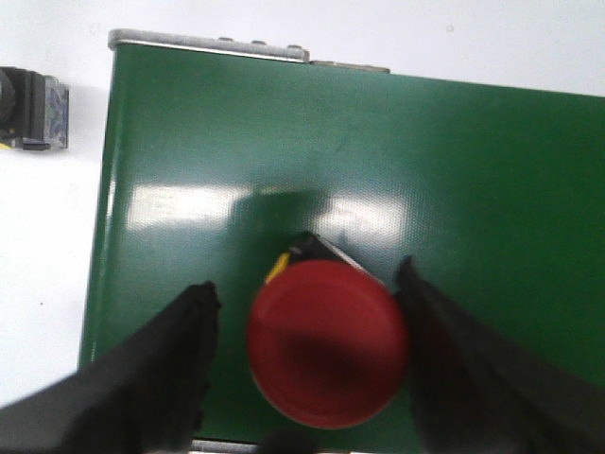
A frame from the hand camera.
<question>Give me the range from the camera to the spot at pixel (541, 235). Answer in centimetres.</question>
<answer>about 18.5cm</answer>
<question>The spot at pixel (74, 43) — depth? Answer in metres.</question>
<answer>about 0.251m</answer>
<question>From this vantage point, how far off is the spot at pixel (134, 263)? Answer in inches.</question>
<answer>about 7.2in</answer>
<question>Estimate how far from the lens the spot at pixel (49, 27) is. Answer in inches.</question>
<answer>about 9.9in</answer>
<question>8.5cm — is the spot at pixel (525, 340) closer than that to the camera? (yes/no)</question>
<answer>no</answer>
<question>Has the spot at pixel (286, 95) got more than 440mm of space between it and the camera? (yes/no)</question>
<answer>no</answer>
